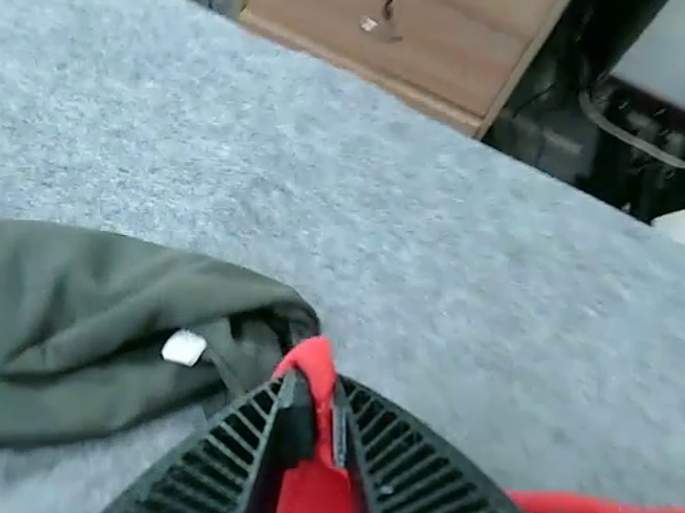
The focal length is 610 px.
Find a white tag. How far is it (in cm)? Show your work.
Pixel: (184, 348)
Opposite edges: (176, 362), (191, 332)
Size in the image = sqrt((191 - 176)^2 + (362 - 332)^2) = 34 px
True size: about 1.3 cm
Depth = focal length * true size / size in the image = 610 * 1.3 / 34 = 23.3 cm
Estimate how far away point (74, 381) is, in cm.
24.1
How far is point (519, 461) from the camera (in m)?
0.275
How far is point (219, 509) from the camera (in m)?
0.090
